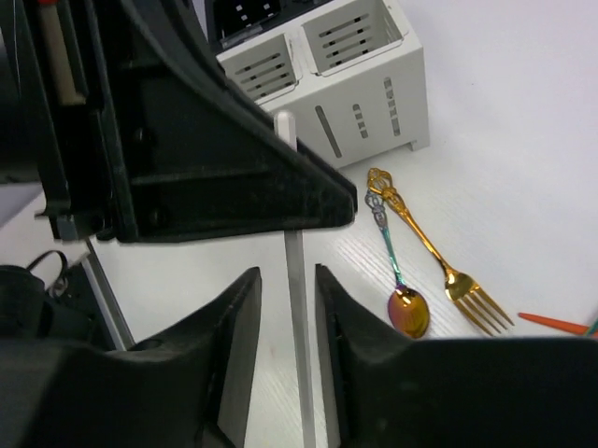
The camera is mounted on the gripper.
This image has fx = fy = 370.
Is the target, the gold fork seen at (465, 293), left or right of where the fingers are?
right
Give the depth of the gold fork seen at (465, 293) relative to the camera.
31.8 centimeters
